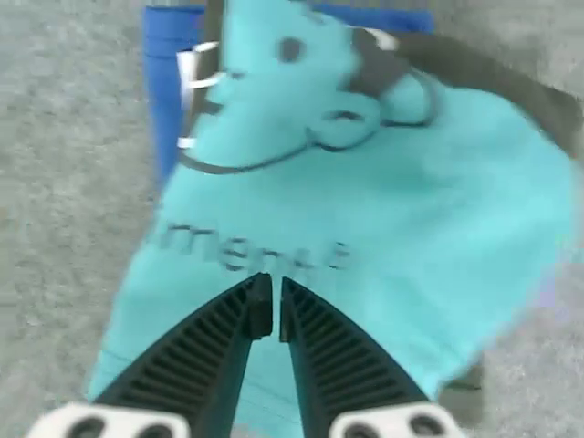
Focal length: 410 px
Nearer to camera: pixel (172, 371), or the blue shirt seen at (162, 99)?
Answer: pixel (172, 371)
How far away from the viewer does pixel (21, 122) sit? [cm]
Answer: 19.5 cm
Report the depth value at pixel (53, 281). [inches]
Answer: 8.3 in
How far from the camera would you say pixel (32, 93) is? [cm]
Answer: 19.4 cm
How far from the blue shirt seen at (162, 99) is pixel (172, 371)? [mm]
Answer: 127 mm
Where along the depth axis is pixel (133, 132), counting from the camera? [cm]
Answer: 20.2 cm
